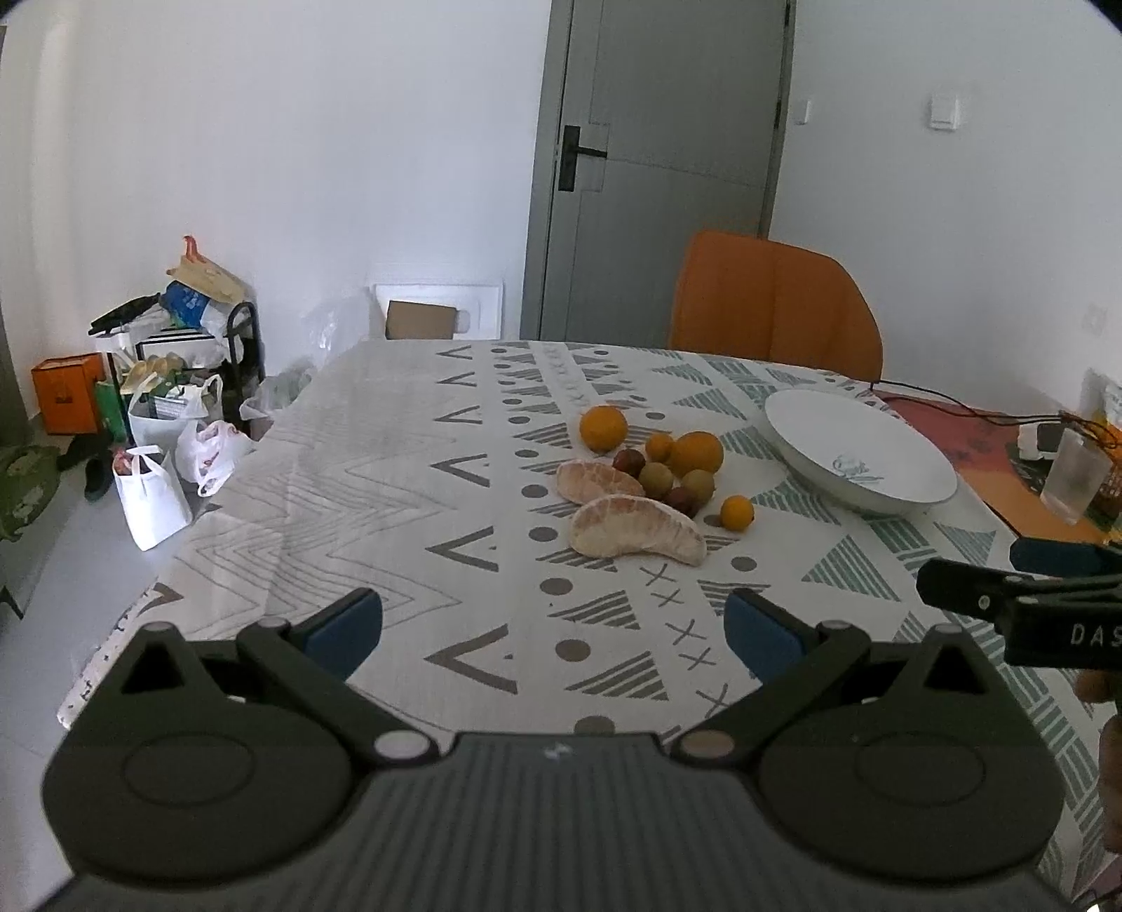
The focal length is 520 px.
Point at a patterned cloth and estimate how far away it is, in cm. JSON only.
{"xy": [407, 476], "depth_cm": 35.8}
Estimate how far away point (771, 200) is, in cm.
160.5
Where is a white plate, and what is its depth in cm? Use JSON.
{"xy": [847, 447], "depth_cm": 45.9}
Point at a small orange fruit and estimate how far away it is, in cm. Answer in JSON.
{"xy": [602, 426], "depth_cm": 40.7}
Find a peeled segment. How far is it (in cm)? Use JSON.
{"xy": [617, 524], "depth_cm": 31.5}
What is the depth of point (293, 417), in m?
0.422
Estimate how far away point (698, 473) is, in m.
0.358
